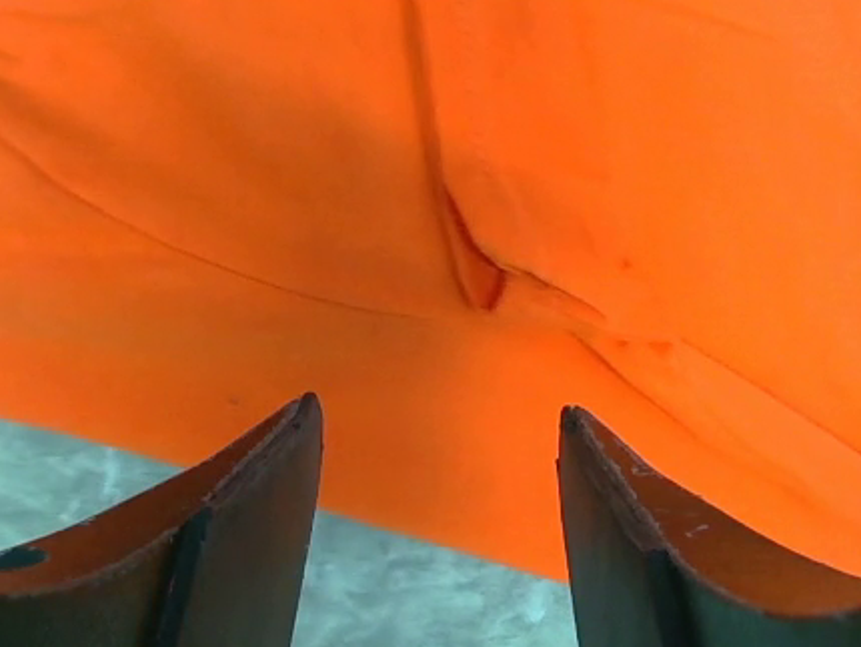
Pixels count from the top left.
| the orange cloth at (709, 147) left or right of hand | Right. |
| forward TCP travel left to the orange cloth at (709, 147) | 13.0 centimeters. |
